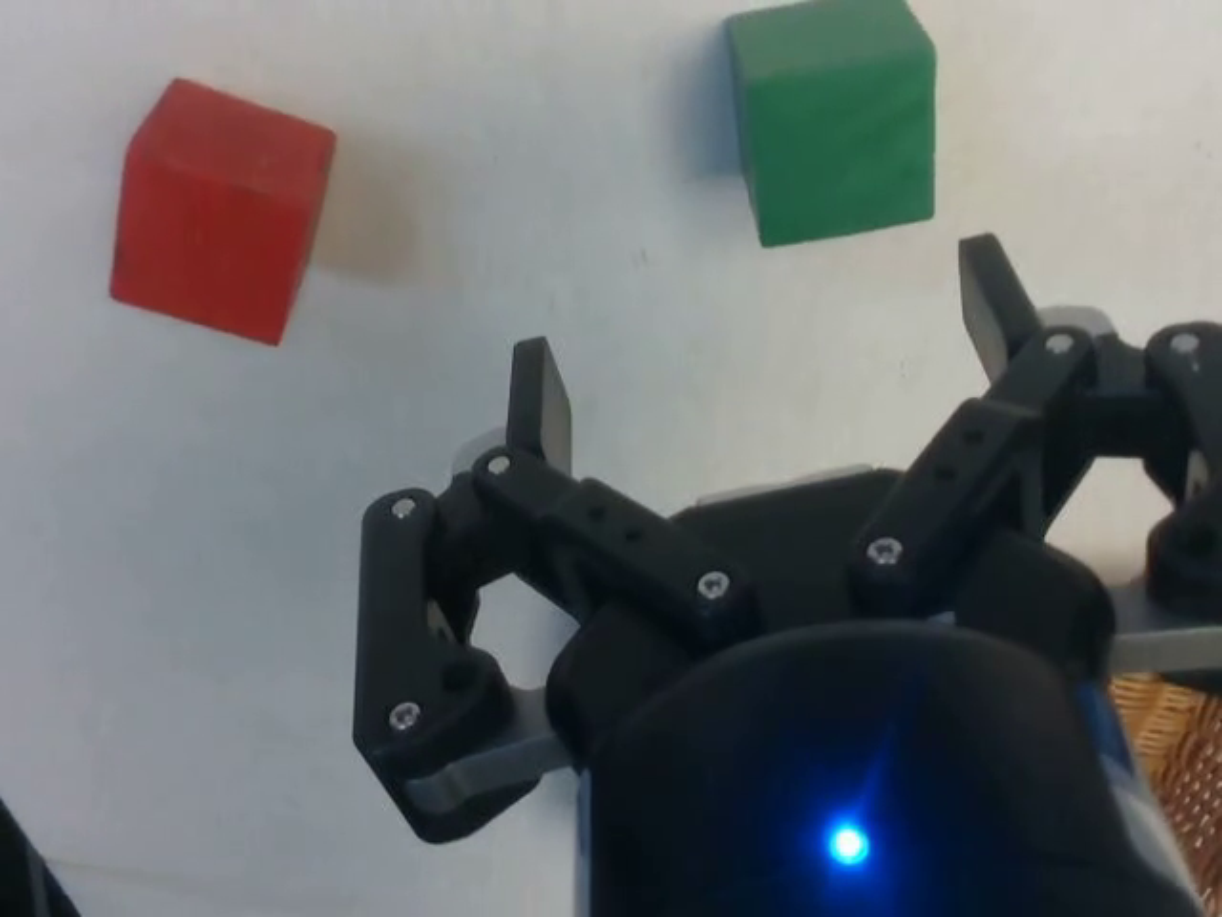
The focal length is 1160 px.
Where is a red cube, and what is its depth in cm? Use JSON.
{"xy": [222, 170], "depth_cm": 31.7}
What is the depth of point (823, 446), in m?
0.439
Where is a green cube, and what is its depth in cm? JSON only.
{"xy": [833, 75], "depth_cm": 29.8}
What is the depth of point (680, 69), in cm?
35.0
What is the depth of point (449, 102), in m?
0.355
